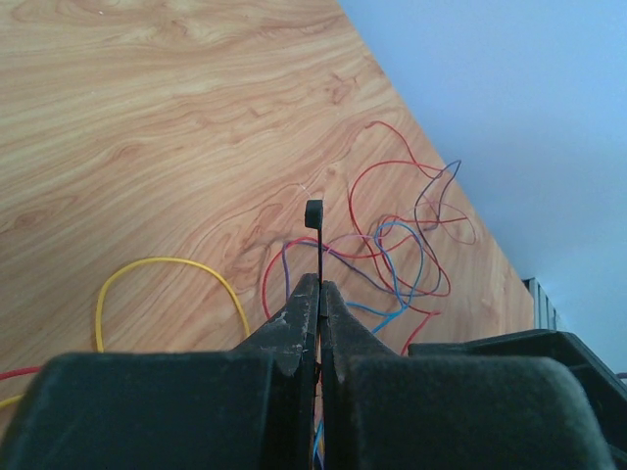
The photo places the surface at [335, 218] at a depth of 311 millimeters.
The straight-line distance between the surface at [576, 289] and the surface at [459, 148] is 318 millimeters.
Relative to the camera, the surface at [265, 89] sits at a depth of 311 millimeters.
From the surface at [398, 126] to the surface at [265, 89] it is 226 millimeters.
In the comparison between the surface at [223, 17] and the surface at [576, 289], the closer to the camera is the surface at [223, 17].
In the real scene, the surface at [348, 30] and the surface at [223, 17] are separated by 233 millimeters, point to point.
Measured from the camera, the farther of the surface at [459, 148] and the surface at [348, 30] is the surface at [459, 148].
The depth at the surface at [398, 126] is 484 millimeters.
